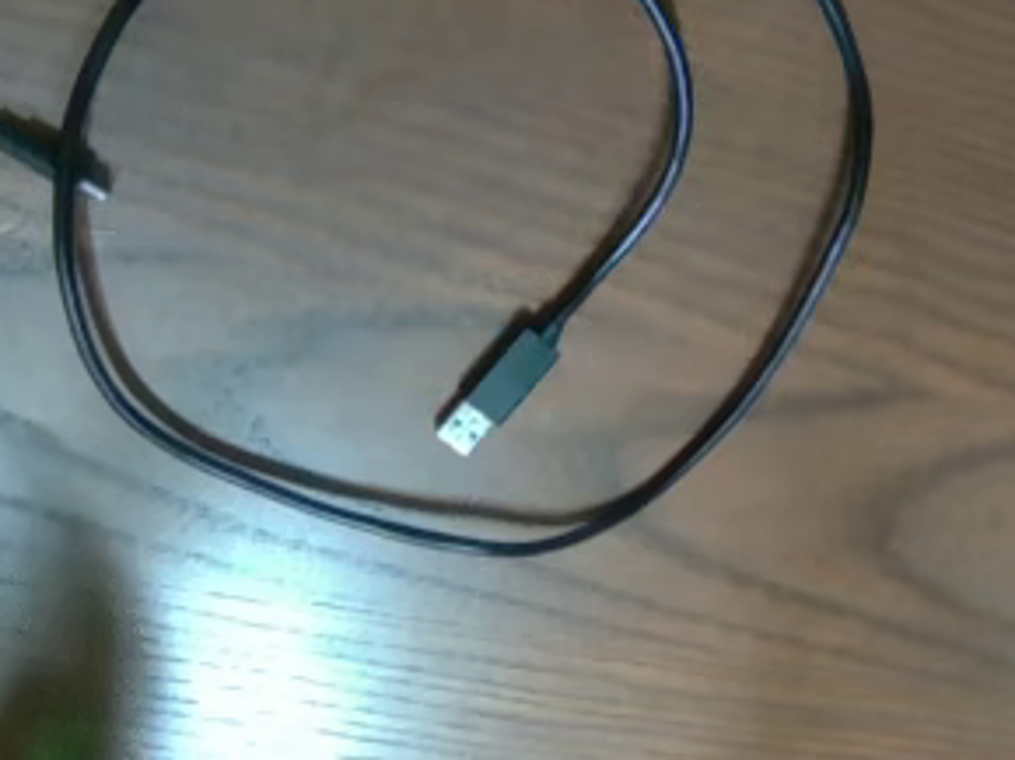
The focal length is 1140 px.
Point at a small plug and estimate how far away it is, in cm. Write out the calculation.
Position in the image: (512, 369)
Endpoints: (446, 441), (542, 334)
Apparent size = sqrt((542 - 446)**2 + (441 - 334)**2) = 144 px
True size ~ 4.0 cm
Distance from the camera = focal length * true size / apparent size = 1140 * 4.0 / 144 = 31.7 cm
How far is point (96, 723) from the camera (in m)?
0.35
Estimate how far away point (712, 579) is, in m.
0.36
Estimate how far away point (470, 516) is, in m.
0.34
